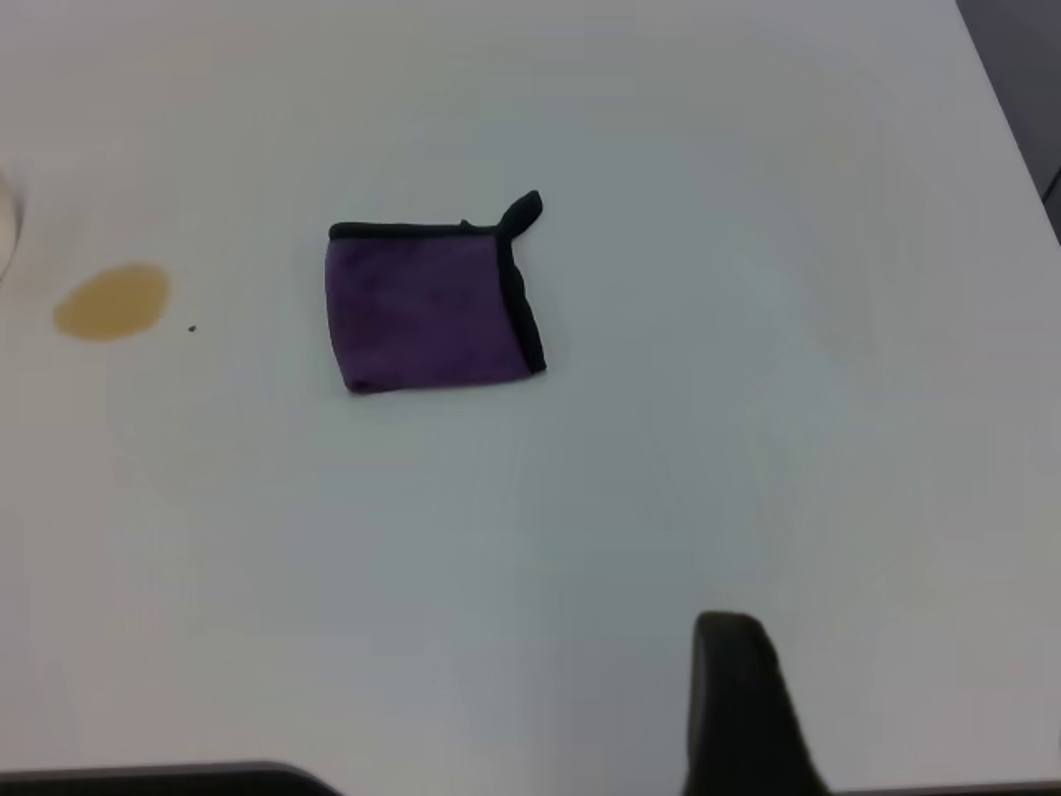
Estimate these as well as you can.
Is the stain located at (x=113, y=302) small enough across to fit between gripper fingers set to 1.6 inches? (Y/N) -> N
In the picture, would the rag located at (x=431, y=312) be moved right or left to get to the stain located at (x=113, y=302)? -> left
